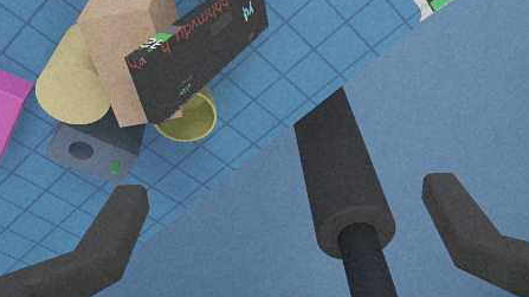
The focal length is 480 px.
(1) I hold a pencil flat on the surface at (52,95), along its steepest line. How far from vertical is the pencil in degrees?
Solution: 90
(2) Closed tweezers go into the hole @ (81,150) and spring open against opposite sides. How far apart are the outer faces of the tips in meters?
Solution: 0.020
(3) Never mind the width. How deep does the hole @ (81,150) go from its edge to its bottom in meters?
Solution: 0.015
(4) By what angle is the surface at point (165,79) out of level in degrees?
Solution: 56
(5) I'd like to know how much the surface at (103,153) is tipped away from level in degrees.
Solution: 0
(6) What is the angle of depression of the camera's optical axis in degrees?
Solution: 51
